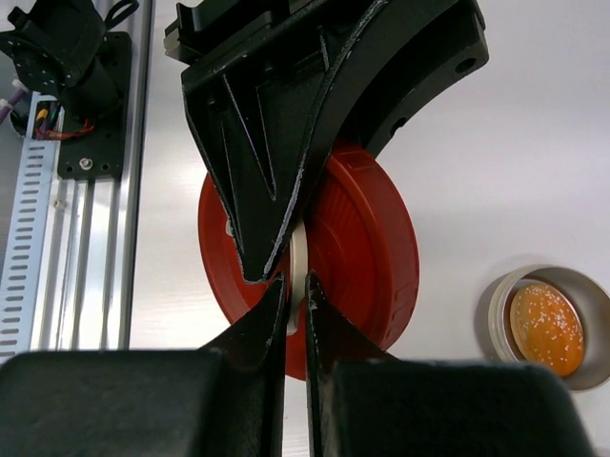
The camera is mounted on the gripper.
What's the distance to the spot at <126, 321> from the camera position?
38.1 centimetres.
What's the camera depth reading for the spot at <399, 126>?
15.4 centimetres.
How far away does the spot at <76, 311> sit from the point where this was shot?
38.2 centimetres.
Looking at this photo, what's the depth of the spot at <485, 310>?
37.9 centimetres.
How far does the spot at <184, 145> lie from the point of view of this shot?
43.6 centimetres.
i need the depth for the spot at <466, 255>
39.9 centimetres.
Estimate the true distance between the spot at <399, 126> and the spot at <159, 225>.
32.5 centimetres.
